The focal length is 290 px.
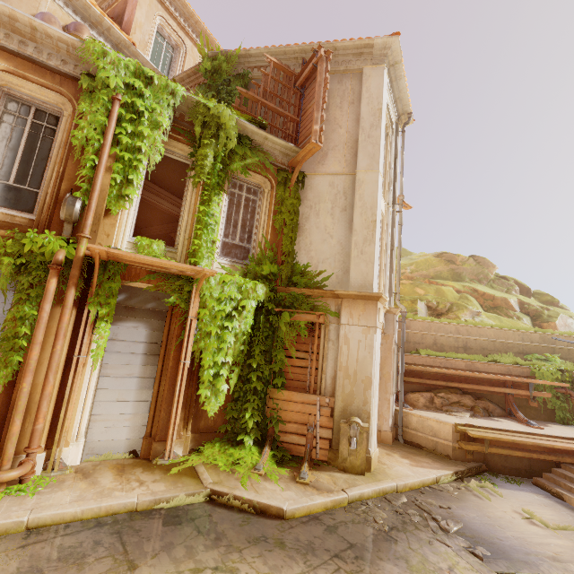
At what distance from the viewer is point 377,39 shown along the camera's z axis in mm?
9227

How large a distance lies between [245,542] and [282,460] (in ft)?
9.10

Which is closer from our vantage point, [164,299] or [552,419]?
[164,299]

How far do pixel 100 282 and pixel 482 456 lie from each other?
11.4 m

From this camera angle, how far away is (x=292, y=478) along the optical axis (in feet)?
21.1

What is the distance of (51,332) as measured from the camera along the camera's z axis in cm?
580

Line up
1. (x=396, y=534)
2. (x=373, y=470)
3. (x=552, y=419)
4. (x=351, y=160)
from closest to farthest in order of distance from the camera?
(x=396, y=534) < (x=373, y=470) < (x=351, y=160) < (x=552, y=419)

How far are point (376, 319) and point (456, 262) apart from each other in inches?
848

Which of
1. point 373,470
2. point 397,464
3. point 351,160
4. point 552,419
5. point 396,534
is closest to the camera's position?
point 396,534

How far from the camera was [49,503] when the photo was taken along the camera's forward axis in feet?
15.5

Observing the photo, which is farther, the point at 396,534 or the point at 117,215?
the point at 117,215

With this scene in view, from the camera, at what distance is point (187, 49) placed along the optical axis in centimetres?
1317

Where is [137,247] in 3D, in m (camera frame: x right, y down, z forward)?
(-3.76, -1.00, 7.22)

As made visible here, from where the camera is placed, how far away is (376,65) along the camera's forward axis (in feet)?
31.4

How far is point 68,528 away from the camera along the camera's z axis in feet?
14.5

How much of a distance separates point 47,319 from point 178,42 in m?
13.9

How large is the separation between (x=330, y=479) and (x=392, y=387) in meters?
4.31

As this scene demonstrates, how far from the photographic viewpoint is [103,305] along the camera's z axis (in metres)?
6.25

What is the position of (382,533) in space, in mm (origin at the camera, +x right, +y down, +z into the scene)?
(1706, 4396, 5125)

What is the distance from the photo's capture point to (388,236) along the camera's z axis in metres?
10.7

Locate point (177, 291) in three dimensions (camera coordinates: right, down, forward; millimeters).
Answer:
(-2783, 125, 7270)

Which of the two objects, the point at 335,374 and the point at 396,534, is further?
the point at 335,374

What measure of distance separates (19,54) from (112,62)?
1835 millimetres
